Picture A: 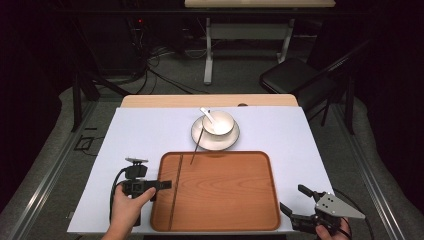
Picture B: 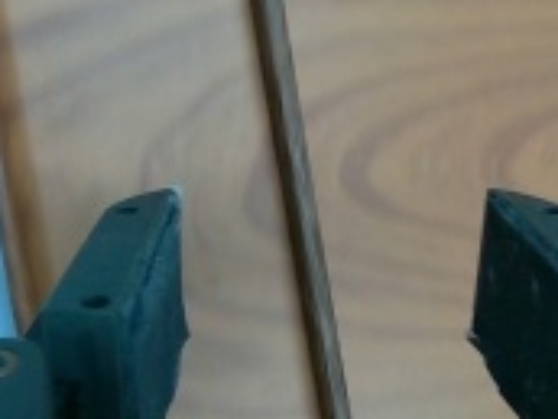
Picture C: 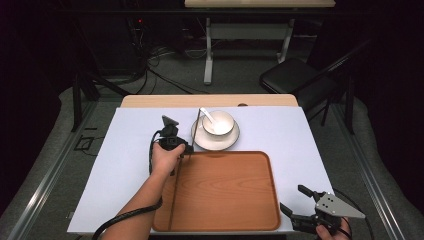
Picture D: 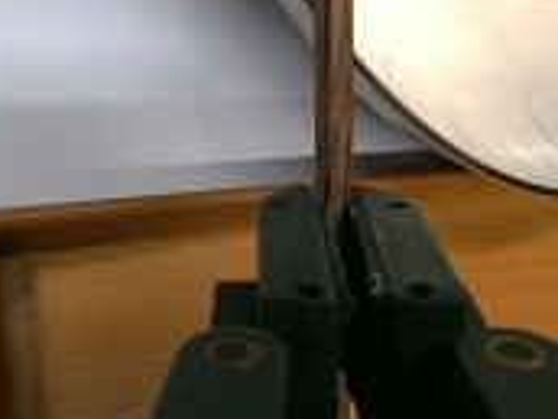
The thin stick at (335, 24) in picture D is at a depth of 3.8 in.
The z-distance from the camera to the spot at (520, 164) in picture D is 6.0 in.
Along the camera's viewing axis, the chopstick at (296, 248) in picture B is 6.3 in out.
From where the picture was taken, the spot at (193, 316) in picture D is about 5.2 in away.
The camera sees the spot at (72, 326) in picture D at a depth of 4.7 in.
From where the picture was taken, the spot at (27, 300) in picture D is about 4.5 in away.
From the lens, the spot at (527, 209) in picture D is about 7.2 in away.
